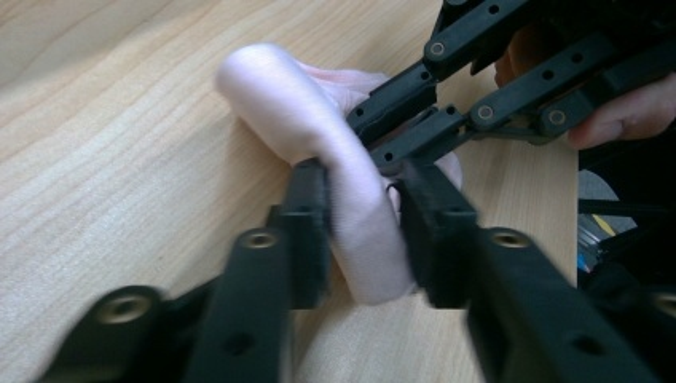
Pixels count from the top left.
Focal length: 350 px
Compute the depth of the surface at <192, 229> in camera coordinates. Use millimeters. 113mm
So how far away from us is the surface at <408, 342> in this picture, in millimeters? 121mm
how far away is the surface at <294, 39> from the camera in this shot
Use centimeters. 18.4cm
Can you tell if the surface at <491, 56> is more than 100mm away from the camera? Yes
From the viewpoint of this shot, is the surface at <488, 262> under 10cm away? Yes
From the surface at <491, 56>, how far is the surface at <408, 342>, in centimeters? 13.2cm
